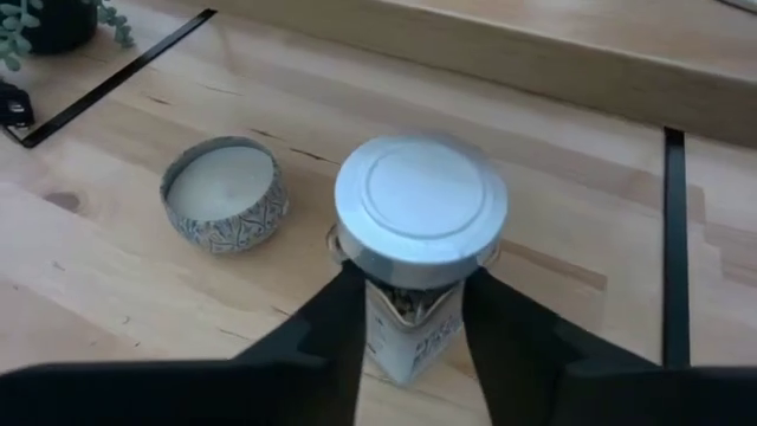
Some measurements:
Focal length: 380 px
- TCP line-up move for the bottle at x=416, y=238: Left: 2 millimeters, then up: 20 millimeters.
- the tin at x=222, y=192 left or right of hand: Left.
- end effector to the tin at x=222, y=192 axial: 89 millimeters.
